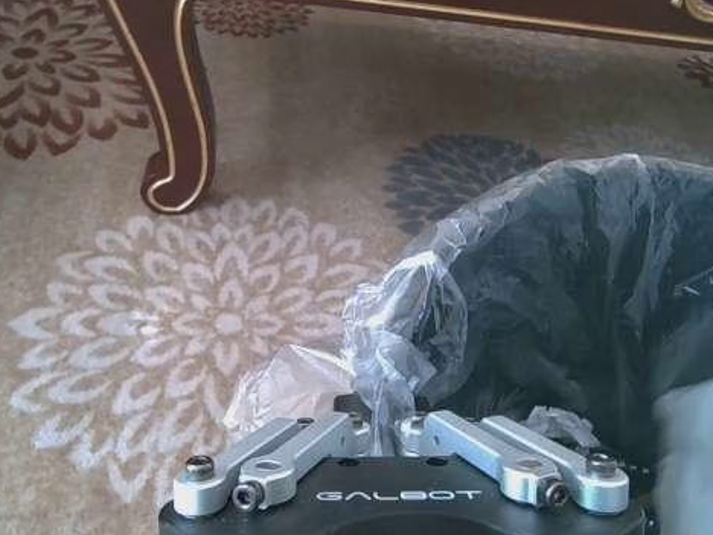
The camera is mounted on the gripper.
<question>Tell me the distance between the camera and the spot at (x=20, y=380).</question>
<answer>60.5cm</answer>
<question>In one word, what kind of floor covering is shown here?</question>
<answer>Carpet</answer>
<question>What's the z-distance of the table leg at (x=171, y=75) from the camera?</question>
<answer>66.5cm</answer>
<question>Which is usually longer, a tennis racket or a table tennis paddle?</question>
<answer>A tennis racket</answer>
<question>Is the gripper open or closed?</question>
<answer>Closed, pinching clear plastic</answer>
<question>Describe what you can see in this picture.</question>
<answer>A robot gripper marked GALBOT is holding the gathered edge of a clear plastic bag that lines a dark, round bin. Behind it is a curved, dark brown furniture leg with gold trim. The floor is beige with large flower patterns in white, brown and blue-grey.</answer>
